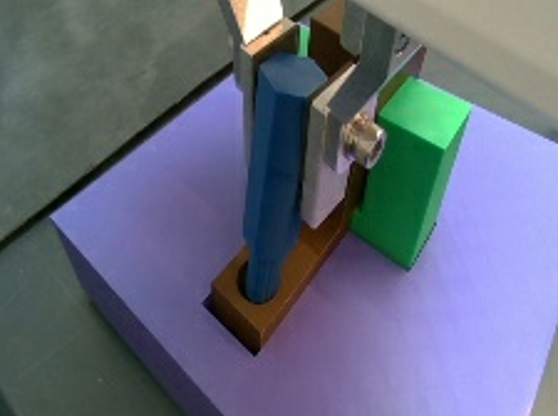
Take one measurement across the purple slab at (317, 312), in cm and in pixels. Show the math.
Real size ≈ 23.5 cm
Opposite edges: (62, 237), (540, 378)
Apparent size = sqrt((540 - 62)^2 + (378 - 237)^2) = 498 px
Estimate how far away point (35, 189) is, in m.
0.286
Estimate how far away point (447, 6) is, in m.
0.064
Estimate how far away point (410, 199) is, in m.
0.171
